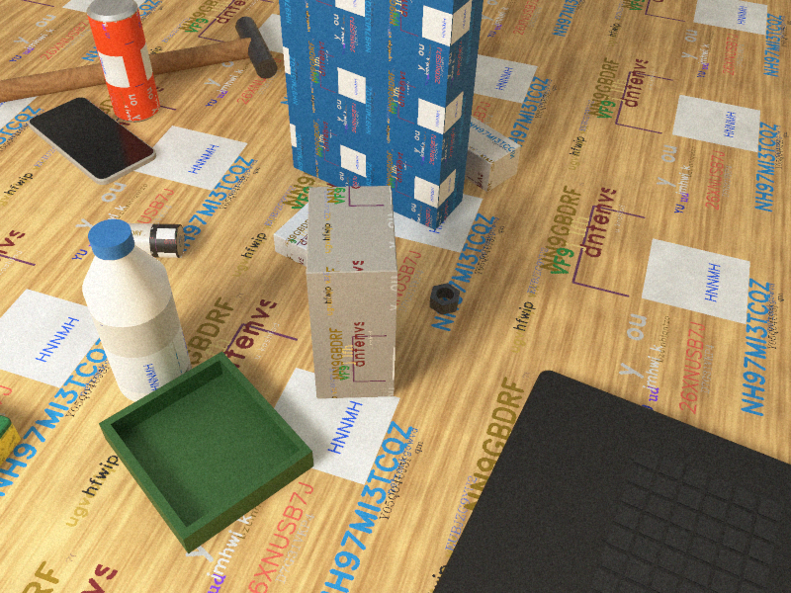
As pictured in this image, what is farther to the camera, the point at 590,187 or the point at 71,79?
the point at 71,79

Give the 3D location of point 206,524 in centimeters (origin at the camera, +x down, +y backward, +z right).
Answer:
(16.5, -59.4, -13.7)

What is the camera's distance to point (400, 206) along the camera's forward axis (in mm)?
848

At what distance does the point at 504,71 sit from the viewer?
3.435ft

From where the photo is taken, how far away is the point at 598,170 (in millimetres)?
915

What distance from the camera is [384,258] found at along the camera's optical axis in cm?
59.6

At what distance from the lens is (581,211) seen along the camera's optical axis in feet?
2.846

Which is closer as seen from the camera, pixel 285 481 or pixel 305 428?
pixel 285 481

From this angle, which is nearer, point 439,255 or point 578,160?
point 439,255

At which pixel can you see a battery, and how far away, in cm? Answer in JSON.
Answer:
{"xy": [159, 239], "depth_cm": 78.5}

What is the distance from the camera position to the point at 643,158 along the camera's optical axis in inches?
36.67

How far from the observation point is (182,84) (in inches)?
39.85

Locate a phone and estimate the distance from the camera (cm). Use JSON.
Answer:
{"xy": [92, 140], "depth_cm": 91.9}

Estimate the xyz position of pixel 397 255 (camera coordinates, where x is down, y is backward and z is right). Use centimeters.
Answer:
(-4.1, -81.8, 0.2)

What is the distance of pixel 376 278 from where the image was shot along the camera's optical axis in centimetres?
59.2

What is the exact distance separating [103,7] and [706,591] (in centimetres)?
79.3

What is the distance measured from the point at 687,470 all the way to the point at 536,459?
0.387 feet

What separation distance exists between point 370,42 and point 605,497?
43.5 cm

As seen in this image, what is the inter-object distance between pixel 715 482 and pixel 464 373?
0.720ft
